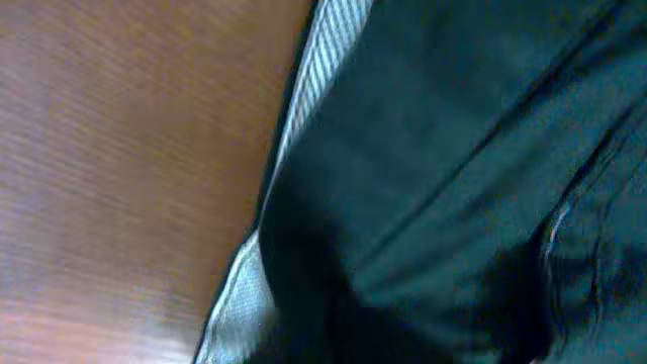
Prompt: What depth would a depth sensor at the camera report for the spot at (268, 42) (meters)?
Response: 0.076

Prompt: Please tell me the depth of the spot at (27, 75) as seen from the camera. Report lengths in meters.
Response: 0.064

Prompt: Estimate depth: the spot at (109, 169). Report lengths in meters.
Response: 0.071

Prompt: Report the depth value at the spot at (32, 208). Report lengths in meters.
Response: 0.070

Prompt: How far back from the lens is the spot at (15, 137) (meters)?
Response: 0.065

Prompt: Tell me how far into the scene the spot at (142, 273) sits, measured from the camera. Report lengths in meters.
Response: 0.080

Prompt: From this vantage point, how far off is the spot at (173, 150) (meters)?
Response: 0.074

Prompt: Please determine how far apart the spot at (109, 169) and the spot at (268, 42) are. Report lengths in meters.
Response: 0.045

